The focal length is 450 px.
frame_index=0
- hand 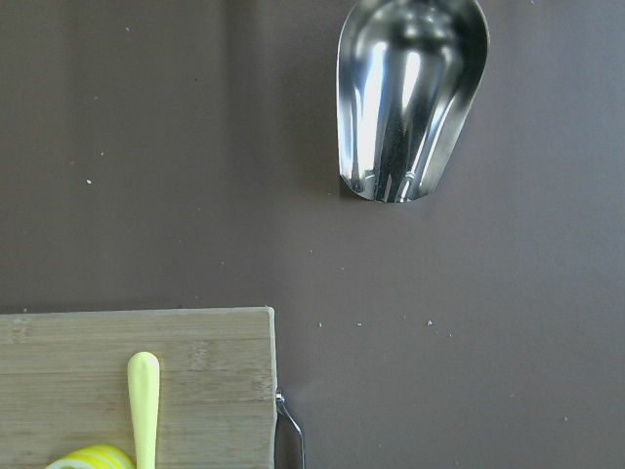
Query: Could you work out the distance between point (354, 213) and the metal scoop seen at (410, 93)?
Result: 9.3 centimetres
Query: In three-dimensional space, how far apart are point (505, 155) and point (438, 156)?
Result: 5.5 centimetres
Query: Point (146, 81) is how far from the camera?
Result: 34.3 centimetres
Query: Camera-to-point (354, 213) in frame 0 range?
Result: 33.7 centimetres
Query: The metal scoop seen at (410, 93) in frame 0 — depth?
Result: 31.3 centimetres
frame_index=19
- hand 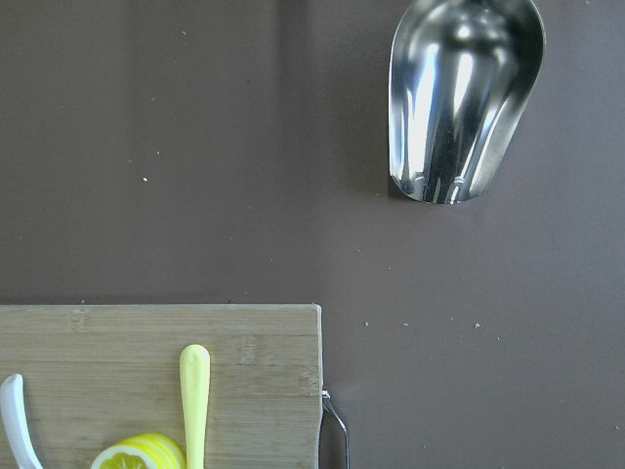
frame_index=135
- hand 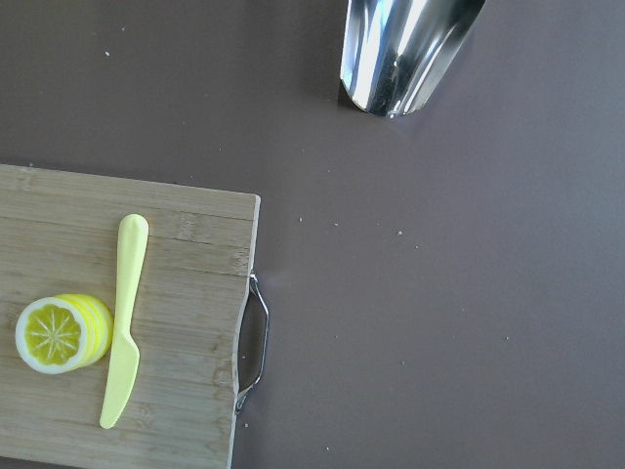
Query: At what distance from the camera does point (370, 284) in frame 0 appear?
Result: 33.7 centimetres
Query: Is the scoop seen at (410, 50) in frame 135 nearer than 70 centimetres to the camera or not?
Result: yep
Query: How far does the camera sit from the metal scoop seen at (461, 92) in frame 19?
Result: 31.3 centimetres
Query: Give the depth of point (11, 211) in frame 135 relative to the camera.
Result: 35.9 centimetres
